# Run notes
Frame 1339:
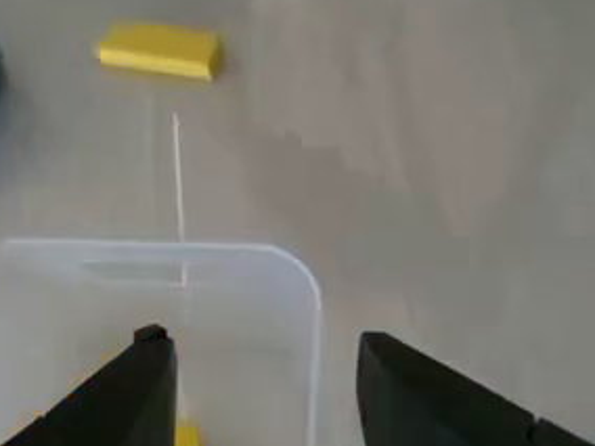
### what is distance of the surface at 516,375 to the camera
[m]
0.301 meters

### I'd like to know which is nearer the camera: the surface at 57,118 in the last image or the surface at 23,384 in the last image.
The surface at 23,384 in the last image

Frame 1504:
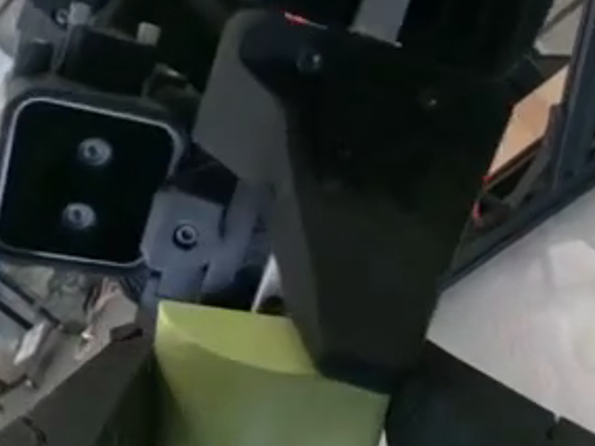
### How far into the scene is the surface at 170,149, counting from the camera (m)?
0.170 meters

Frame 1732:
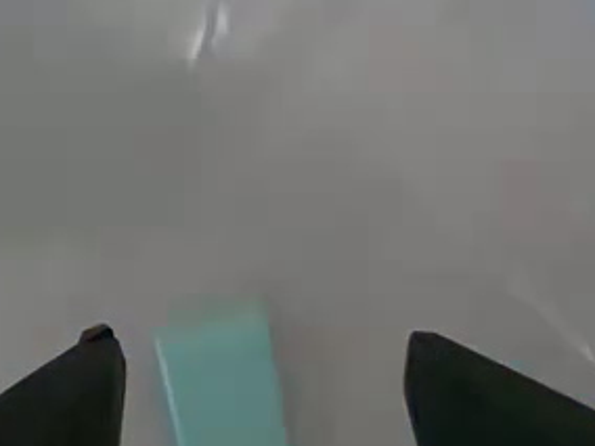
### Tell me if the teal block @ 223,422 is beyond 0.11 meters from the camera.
Yep

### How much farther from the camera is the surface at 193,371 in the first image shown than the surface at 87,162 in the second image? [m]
0.144 meters

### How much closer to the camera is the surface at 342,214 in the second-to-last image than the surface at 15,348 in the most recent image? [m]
0.061 meters

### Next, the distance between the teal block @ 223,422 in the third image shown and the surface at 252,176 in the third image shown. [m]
0.070 meters

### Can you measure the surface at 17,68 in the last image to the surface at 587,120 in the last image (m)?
0.167 meters

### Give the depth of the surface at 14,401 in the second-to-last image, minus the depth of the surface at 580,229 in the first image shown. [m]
3.971 meters

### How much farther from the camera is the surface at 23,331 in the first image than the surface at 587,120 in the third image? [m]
0.103 meters

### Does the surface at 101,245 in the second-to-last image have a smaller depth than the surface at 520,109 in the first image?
Yep

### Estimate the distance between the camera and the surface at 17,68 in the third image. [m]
0.158 meters

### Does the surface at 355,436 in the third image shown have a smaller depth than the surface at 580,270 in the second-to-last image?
Yep

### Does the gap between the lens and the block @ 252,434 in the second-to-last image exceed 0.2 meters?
Nope

